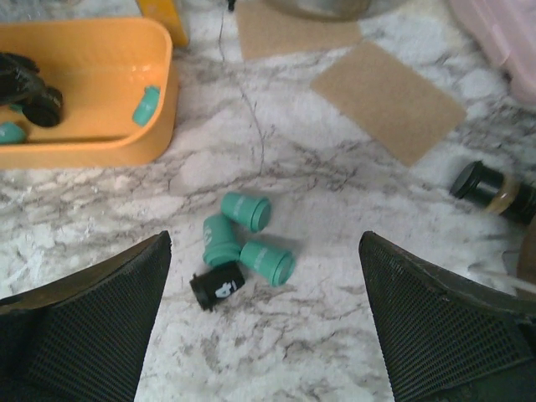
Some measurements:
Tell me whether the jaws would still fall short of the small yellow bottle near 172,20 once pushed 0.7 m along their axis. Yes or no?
no

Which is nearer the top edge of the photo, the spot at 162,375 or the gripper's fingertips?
The gripper's fingertips are nearer the top of the photo than the spot at 162,375.

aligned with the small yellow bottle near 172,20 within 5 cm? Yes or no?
no

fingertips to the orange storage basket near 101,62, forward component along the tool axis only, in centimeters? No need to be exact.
The orange storage basket near 101,62: 31 cm.

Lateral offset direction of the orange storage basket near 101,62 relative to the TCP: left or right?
My answer: left.

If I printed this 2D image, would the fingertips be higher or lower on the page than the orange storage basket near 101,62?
The fingertips are lower in the 2D image.

